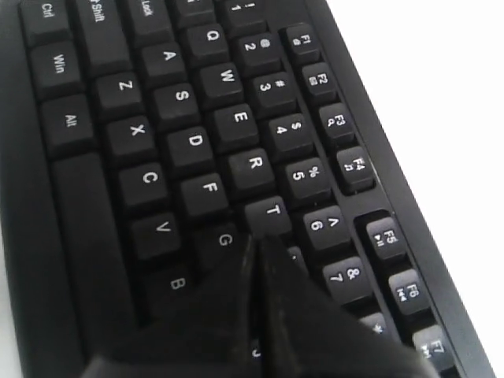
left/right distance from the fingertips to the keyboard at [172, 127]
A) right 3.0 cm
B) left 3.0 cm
B) left 3.0 cm
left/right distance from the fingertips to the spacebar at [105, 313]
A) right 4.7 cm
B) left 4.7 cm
B) left 4.7 cm
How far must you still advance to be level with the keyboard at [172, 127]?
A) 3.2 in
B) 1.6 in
B) 1.6 in
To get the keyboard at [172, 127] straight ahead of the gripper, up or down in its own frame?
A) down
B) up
B) up
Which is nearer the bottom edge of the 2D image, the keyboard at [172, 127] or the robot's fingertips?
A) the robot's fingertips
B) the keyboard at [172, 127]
A) the robot's fingertips
